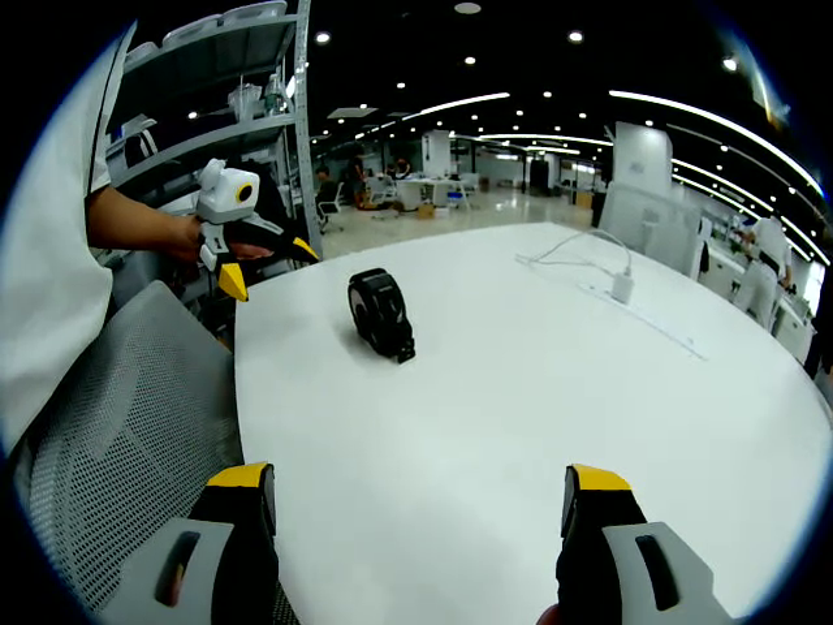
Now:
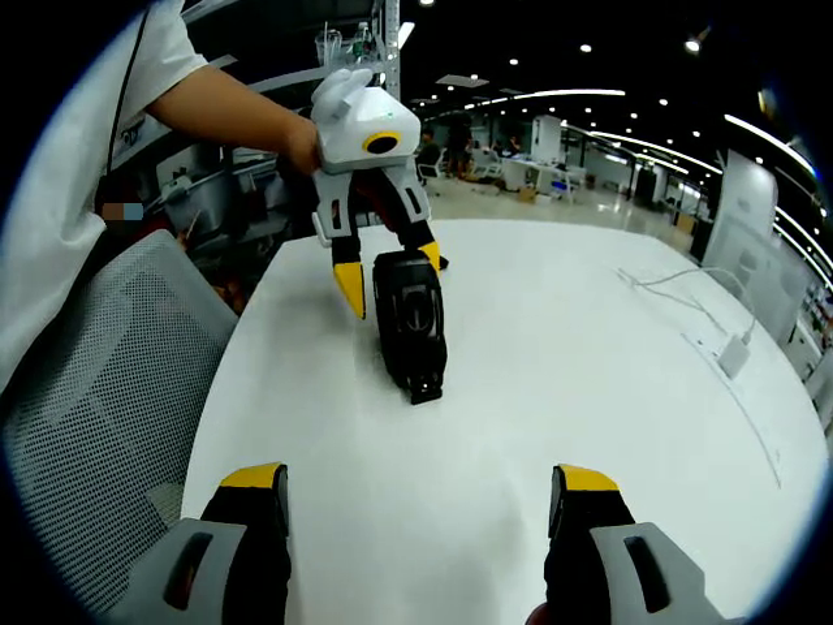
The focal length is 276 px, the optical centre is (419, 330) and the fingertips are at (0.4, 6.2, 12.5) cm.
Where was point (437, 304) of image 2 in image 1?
[400, 296]
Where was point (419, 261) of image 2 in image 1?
[382, 273]
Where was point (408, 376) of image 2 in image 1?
[391, 346]
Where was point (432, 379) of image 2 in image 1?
[407, 345]
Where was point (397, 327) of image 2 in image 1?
[380, 315]
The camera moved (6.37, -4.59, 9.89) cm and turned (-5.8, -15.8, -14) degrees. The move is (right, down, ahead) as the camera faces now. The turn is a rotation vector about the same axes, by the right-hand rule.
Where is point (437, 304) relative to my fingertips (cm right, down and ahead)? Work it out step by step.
Match in image 1: (400, 296)
Lens distortion: small
Without the rotation = (400, 296) rotated by (5.8, 15.8, 14) degrees = (489, 272)
Shift in x = 489 - 437 = 52 px
Pixels from centre = 489 - 419 = 70 px
Depth = (focal length × move right - pixels from centre × move ahead) / shift = (276 × 6.37 - 70 × 9.89) / 52 = (1758.12 - 692.3) / 52 = 1065.82 / 52 = 20.5 cm
Right of the camera = (x - centre x) × depth / focal length = (437 - 419) × 20.5 / 276 = 1.3 cm
Down from the camera = (y - centre y) × depth / focal length = (304 - 330) × 20.5 / 276 = -1.9 cm
Offset = (right, down, depth) - fingertips = (1.3, -1.9, 20.5) - (0.4, 6.2, 12.5) = (0.9, -8.1, 8.0) cm
Between the fingers? no
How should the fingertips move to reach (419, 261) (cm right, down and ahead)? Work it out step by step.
Match in image 1: (382, 273)
Lens distortion: small
Without the rotation = (382, 273) rotated by (5.8, 15.8, 14) degrees = (477, 245)
Shift in x = 477 - 419 = 58 px
Pixels from centre = 477 - 419 = 58 px
Depth = (focal length × move right - pixels from centre × move ahead) / shift = (276 × 6.37 - 58 × 9.89) / 58 = (1758.12 - 573.62) / 58 = 1184.5 / 58 = 20.4 cm
Right of the camera ≈ 0.0 cm
Down from the camera ≈ -5.3 cm
Offset = (right, down, depth) - fingertips = (0.0, -5.3, 20.4) - (0.4, 6.2, 12.5) = (-0.4, -11.5, 7.9) cm
Between the fingers? no
